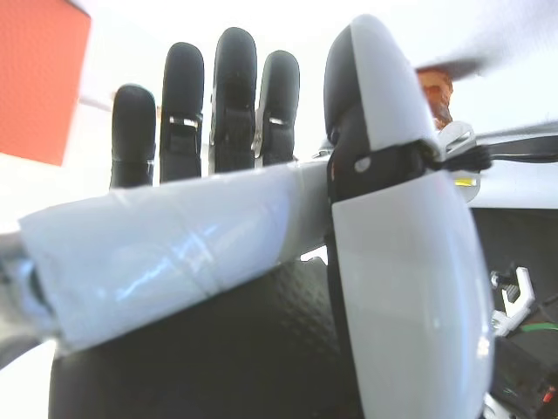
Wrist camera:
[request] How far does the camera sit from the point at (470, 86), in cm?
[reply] Around 18.9 centimetres.
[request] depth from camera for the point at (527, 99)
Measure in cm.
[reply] Around 18.9 centimetres.
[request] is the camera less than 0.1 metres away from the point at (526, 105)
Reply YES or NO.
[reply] NO.
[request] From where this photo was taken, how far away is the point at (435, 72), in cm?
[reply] Around 17.9 centimetres.
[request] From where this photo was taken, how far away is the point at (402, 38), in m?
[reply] Around 0.158 metres.
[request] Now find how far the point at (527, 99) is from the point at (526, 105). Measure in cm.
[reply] Around 0.8 centimetres.
